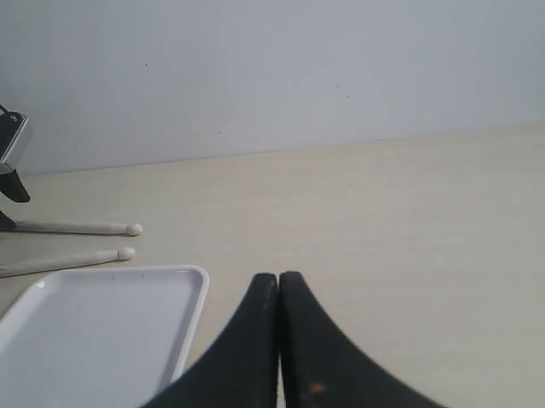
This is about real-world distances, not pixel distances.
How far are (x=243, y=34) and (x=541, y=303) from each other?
0.489m

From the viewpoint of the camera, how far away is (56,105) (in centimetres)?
67.6

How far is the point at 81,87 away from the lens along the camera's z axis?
0.660m

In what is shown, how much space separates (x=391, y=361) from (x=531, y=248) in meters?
0.211

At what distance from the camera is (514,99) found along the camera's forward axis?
66.3 cm

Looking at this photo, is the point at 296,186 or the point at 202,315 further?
the point at 296,186

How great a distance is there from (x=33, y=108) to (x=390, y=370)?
2.121 ft

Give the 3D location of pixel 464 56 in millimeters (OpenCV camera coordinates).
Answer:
(286, -194, 627)

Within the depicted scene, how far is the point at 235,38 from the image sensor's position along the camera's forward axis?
0.615m

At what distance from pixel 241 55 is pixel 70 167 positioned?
0.359 m

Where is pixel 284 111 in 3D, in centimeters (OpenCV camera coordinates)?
(2.2, -12.2, 67.5)

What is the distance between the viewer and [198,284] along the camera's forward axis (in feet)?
1.419

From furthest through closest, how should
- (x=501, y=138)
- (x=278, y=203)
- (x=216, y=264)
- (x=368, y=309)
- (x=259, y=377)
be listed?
1. (x=501, y=138)
2. (x=278, y=203)
3. (x=216, y=264)
4. (x=368, y=309)
5. (x=259, y=377)

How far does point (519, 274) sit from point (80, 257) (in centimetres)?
46.1

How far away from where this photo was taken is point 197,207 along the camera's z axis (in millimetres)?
576

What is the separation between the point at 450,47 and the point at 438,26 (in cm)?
3.8

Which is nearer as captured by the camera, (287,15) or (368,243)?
(368,243)

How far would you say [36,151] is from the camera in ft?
2.349

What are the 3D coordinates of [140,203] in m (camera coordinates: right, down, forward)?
(-0.187, 0.023, 0.605)

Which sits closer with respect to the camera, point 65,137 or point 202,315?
point 202,315

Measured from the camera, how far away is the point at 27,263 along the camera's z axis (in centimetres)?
48.4

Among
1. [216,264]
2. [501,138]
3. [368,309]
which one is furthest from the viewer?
[501,138]

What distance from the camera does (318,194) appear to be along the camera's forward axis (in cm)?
57.4
